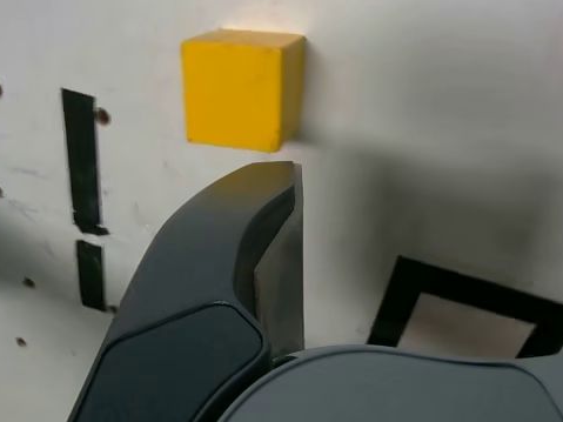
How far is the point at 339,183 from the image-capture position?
0.742 feet

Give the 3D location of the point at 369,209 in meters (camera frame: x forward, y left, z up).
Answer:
(0.228, -0.044, 0.000)

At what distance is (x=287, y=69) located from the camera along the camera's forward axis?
0.176 m

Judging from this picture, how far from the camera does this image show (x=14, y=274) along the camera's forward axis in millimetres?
317

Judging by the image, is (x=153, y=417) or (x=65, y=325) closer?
(x=153, y=417)

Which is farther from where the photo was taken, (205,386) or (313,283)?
(313,283)

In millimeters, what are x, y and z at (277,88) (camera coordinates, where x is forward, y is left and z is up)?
(169, 1, 45)

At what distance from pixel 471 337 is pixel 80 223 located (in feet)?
0.781

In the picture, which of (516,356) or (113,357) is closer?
(113,357)

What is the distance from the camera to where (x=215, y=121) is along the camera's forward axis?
180mm

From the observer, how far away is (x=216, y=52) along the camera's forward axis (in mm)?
169

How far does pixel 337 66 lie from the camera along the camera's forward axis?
19.9 cm

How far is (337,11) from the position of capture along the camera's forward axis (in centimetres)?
18.9

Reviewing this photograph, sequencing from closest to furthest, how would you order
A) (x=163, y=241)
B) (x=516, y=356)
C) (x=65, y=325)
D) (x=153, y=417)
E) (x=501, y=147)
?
(x=153, y=417)
(x=163, y=241)
(x=501, y=147)
(x=516, y=356)
(x=65, y=325)

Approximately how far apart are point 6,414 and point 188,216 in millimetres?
426

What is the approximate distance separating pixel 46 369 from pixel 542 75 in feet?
1.272

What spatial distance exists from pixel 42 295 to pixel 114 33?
19.8 cm

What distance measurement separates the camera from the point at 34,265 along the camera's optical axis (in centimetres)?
30.8

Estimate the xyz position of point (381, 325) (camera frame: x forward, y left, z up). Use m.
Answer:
(0.260, -0.057, -0.065)

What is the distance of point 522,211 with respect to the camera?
0.208m

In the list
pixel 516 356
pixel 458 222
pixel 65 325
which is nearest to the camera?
pixel 458 222

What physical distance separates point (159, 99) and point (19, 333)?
0.237 m

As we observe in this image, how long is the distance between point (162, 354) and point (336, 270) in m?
0.189
